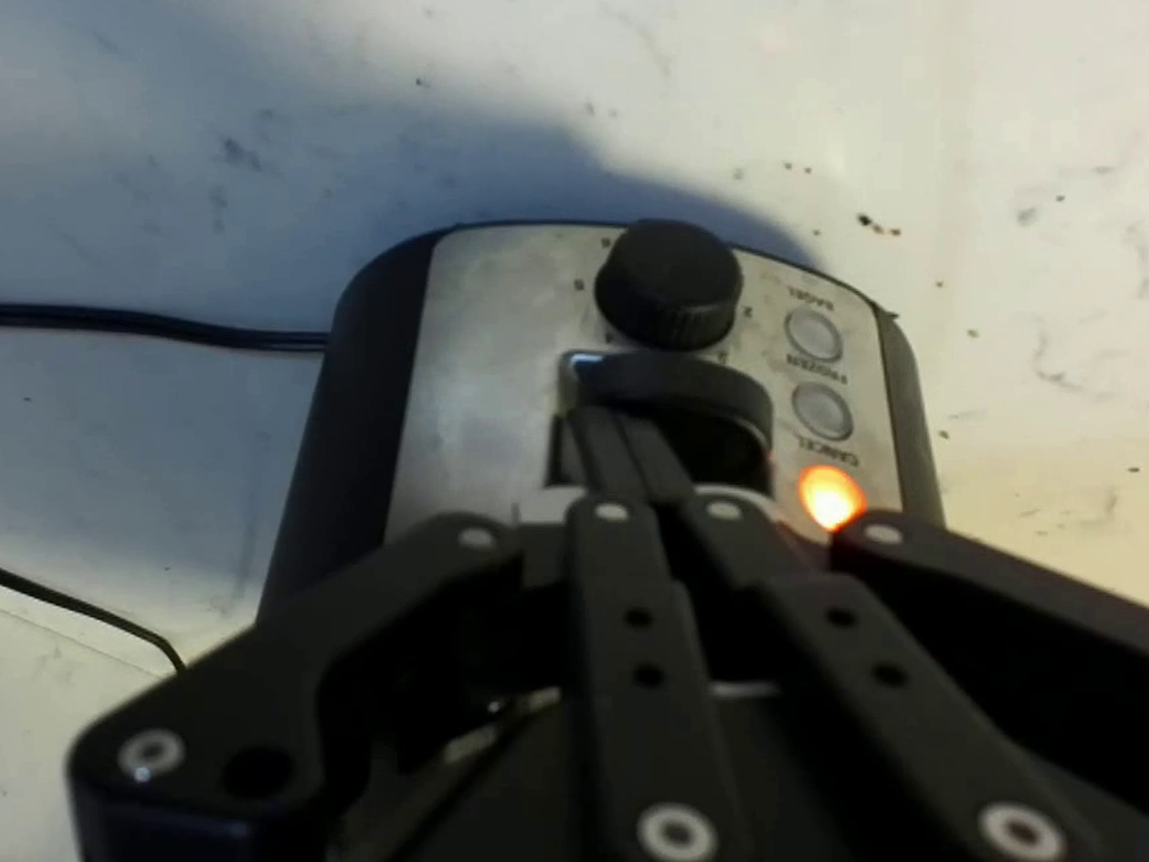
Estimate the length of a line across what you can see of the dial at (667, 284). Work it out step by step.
True size ~ 2.8 cm
Opposite edges: (601, 266), (737, 304)
Size in pixels = sqrt((737 - 601)**2 + (304 - 266)**2) = 141 px
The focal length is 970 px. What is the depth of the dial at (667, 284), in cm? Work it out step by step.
Depth = focal length * true size / size in pixels = 970 * 2.8 / 141 = 19.3 cm
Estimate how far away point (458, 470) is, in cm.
17.8
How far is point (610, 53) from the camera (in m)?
0.199
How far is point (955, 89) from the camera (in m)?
0.194
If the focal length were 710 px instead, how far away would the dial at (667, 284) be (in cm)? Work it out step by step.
Depth = focal length * true size / size in pixels = 710 * 2.8 / 141 = 14.1 cm
